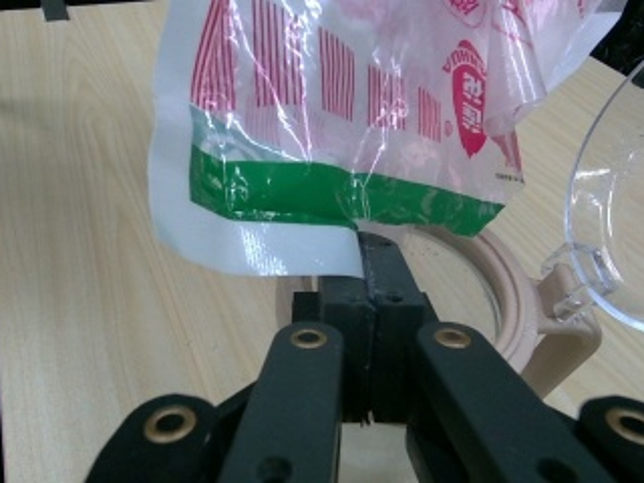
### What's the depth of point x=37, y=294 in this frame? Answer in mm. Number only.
218

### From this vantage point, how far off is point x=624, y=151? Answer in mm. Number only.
130

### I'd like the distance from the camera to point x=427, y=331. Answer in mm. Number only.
77

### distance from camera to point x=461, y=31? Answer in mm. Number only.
95

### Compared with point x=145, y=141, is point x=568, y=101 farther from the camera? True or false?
true

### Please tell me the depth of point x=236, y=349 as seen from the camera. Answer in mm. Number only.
212

